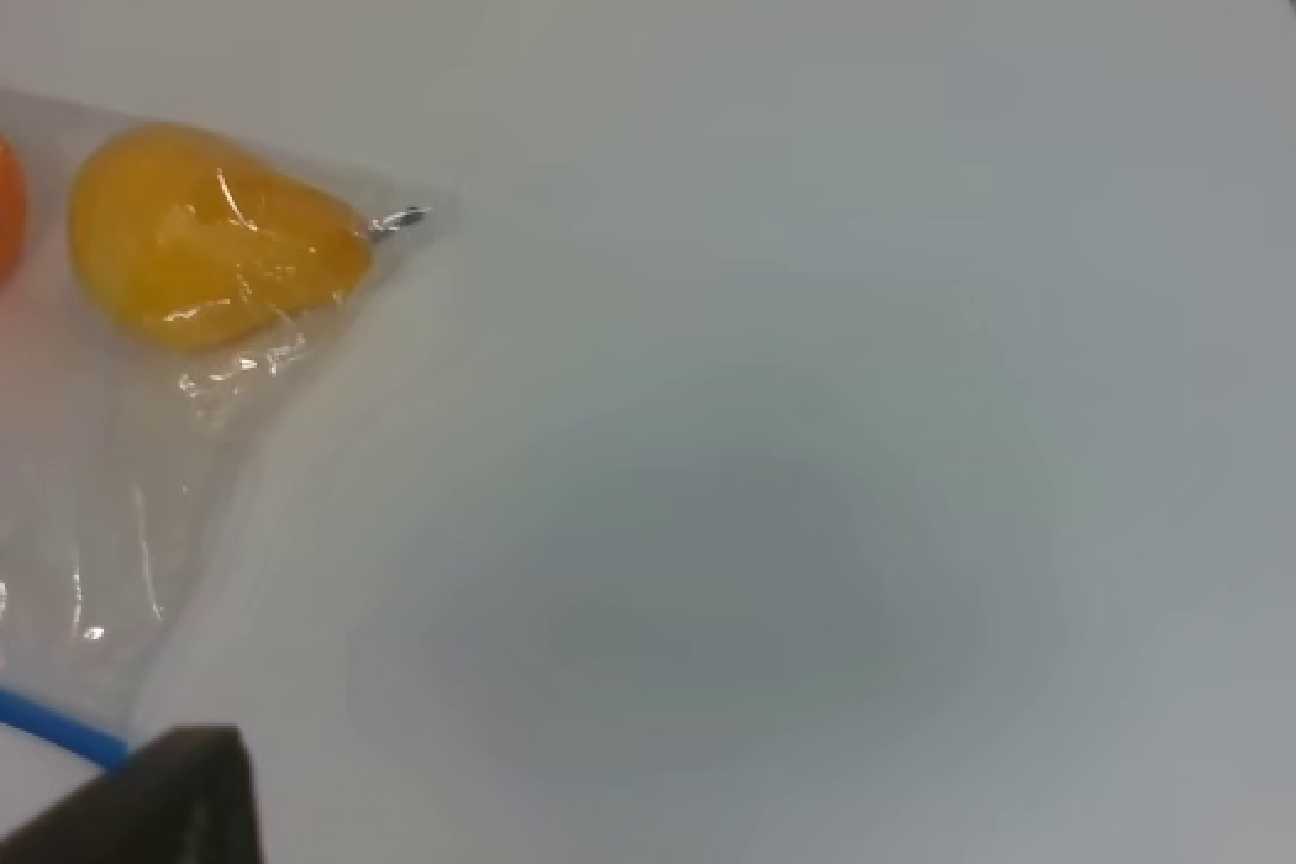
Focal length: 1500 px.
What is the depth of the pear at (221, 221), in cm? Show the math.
Real size ≈ 6.9 cm
Endpoints: (157, 341), (257, 156)
Size in pixels = sqrt((257 - 157)^2 + (341 - 156)^2) = 210 px
Depth = focal length * real size / size in pixels = 1500 * 6.9 / 210 = 49.3 cm
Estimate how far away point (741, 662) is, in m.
0.403
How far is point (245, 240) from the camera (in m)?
0.478
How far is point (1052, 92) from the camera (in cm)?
56.3
